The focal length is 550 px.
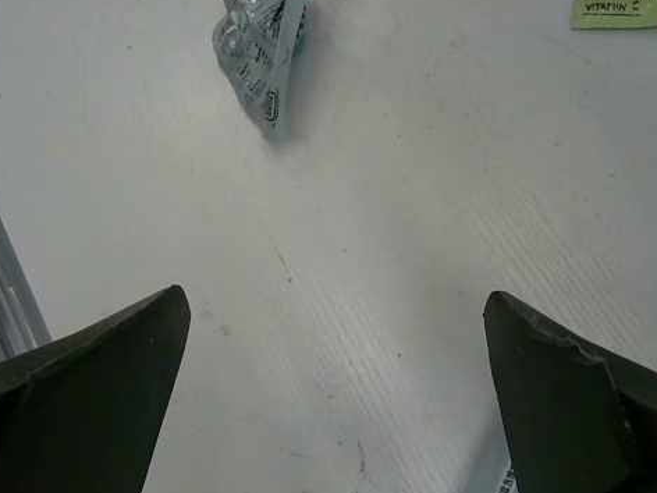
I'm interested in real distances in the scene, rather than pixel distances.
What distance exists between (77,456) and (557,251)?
0.234 m

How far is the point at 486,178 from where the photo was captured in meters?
0.278

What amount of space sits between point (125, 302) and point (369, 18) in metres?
0.219

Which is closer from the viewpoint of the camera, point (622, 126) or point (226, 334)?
point (622, 126)

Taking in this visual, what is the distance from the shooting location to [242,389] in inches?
12.05

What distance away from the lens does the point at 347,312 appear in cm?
29.3

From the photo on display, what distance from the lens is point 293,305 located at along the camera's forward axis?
30.2 cm

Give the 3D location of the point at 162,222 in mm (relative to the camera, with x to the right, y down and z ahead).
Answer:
(-99, -15, 332)

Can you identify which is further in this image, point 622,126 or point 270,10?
point 270,10

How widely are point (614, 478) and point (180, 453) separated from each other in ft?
0.927

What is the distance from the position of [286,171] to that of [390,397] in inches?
5.36

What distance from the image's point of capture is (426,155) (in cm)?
28.9

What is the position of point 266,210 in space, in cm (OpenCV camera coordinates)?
(-3.5, -2.0, 31.2)

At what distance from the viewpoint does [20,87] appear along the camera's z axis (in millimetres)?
374

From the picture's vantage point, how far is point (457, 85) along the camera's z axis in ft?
0.942

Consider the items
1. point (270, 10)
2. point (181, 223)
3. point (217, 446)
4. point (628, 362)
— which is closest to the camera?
point (628, 362)

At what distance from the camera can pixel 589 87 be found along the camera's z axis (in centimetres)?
26.7

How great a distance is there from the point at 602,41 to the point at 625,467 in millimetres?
258

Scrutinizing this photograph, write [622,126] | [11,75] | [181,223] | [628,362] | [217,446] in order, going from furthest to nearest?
1. [11,75]
2. [181,223]
3. [217,446]
4. [622,126]
5. [628,362]

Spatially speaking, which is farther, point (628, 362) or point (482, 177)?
point (482, 177)

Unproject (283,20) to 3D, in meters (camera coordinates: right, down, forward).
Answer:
(-0.023, -0.115, 0.277)

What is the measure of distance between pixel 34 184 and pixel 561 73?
0.327 m

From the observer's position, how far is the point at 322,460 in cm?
28.9
